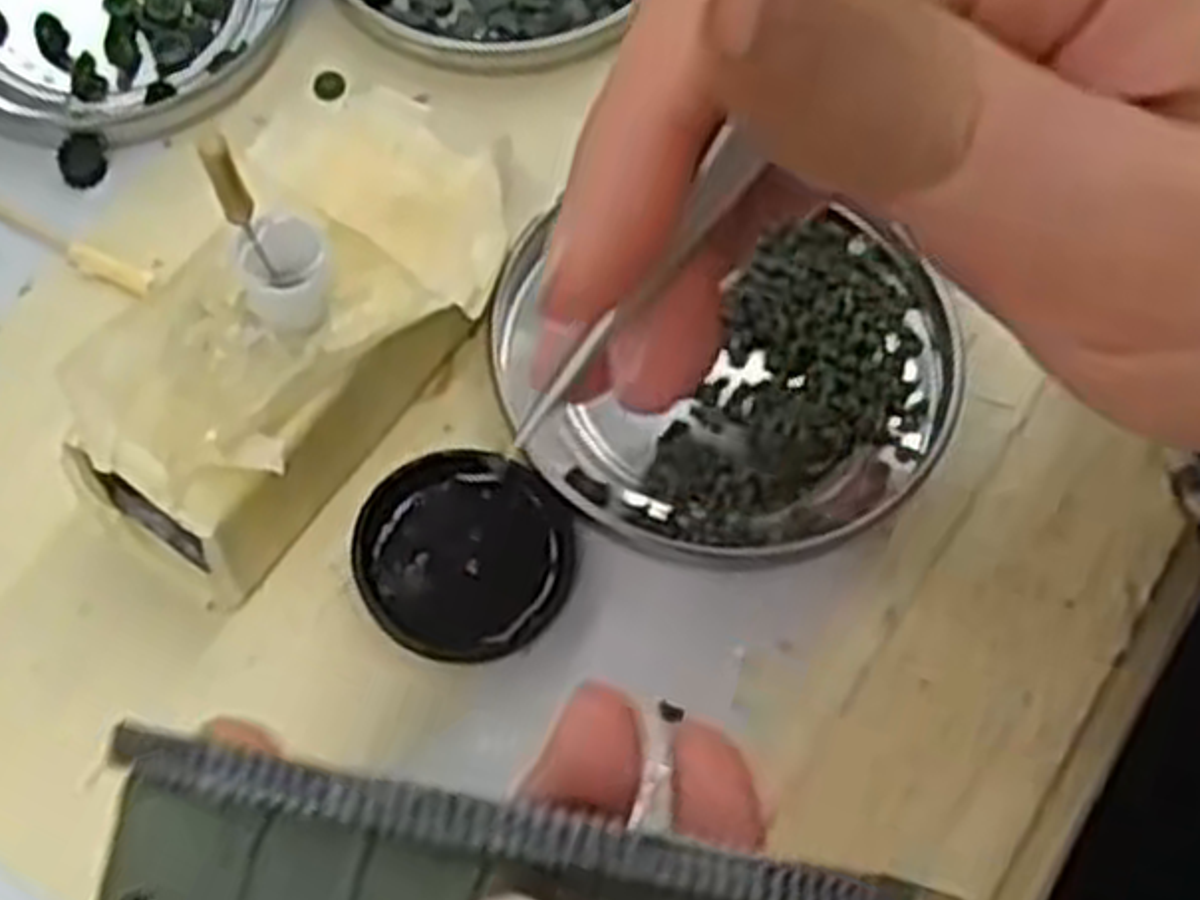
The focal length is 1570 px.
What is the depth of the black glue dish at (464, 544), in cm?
26.2
